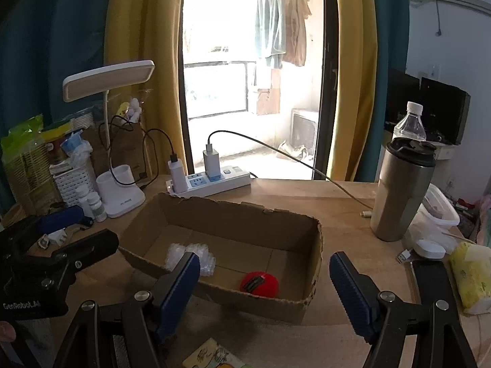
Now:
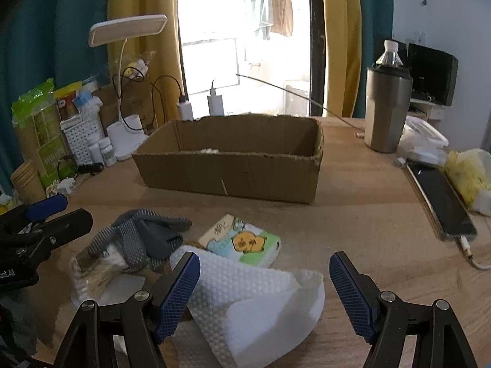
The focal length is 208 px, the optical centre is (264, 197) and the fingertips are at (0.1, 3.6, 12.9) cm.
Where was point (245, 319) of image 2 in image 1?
out of view
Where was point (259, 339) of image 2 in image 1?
out of view
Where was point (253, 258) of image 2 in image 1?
out of view
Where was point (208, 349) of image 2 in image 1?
out of view
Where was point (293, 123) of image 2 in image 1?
[290, 221]
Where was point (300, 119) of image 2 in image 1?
[299, 218]
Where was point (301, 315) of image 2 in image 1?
out of view
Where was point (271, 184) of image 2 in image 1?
[256, 309]
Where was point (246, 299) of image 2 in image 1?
out of view
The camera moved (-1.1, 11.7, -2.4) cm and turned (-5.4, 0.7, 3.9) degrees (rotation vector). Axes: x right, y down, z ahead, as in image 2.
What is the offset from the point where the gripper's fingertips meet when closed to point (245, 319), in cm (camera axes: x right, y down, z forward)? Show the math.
In image 1: out of view, so can't triangulate
Depth ≈ 11.3 cm
Right of the camera ≈ -1.2 cm
Down from the camera ≈ 7.6 cm
Offset = (right, down, depth) - fingertips = (-1.2, 7.6, 11.3) - (0.1, 3.6, 12.9) = (-1.3, 4.0, -1.6) cm
Is that point where the fingertips would close? no
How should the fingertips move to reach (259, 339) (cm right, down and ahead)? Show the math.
In image 1: out of view, so can't triangulate
Depth ≈ 11.0 cm
Right of the camera ≈ -0.3 cm
Down from the camera ≈ 9.0 cm
Offset = (right, down, depth) - fingertips = (-0.3, 9.0, 11.0) - (0.1, 3.6, 12.9) = (-0.4, 5.4, -1.9) cm
Is that point where the fingertips would close? no
